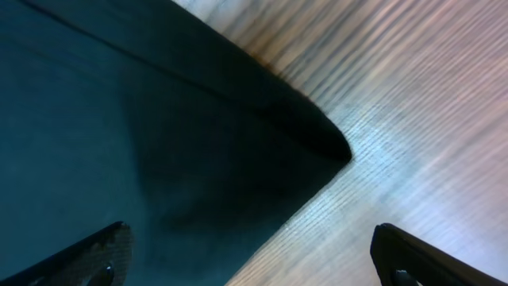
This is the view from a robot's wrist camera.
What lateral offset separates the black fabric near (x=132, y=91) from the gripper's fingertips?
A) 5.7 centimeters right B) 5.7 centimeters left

B

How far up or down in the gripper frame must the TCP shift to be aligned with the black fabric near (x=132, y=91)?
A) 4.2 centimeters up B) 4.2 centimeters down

A

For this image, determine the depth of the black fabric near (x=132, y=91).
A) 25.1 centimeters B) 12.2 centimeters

B

